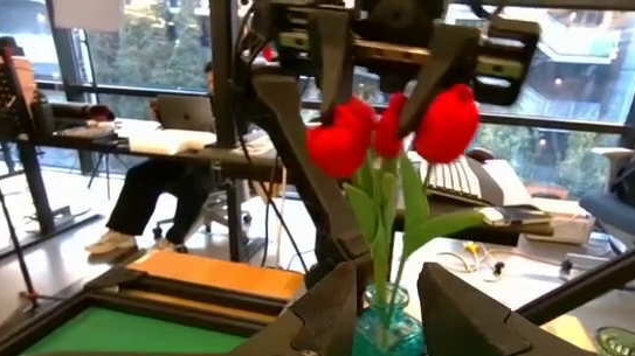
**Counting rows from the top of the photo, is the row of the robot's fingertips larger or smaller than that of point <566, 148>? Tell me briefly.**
The row number is larger for the robot's fingertips.

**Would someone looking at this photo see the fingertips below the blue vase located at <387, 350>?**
No.

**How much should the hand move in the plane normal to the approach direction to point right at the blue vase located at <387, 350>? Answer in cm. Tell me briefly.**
Shift 2.2 cm right and 20.7 cm down.

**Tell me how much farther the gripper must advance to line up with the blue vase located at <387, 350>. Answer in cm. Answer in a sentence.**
The blue vase located at <387, 350> lies ahead of the gripper tips, along the gripper axis, by 21.7 cm.

